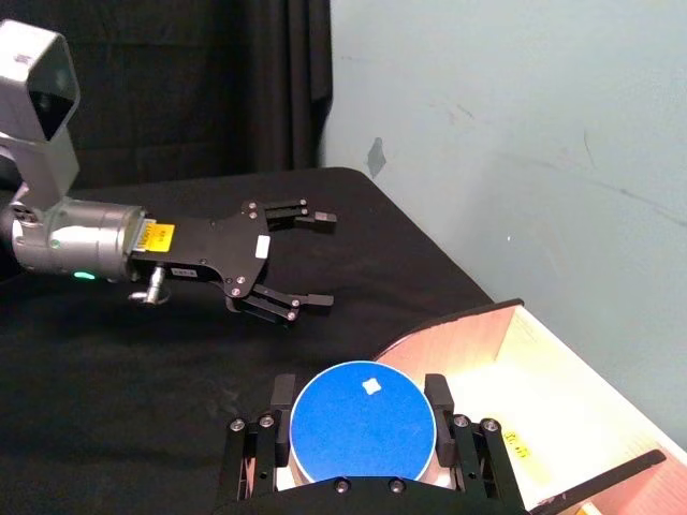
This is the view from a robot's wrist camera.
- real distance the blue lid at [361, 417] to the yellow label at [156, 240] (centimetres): 22.9
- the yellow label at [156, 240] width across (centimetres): 2.1
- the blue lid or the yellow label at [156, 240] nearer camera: blue lid
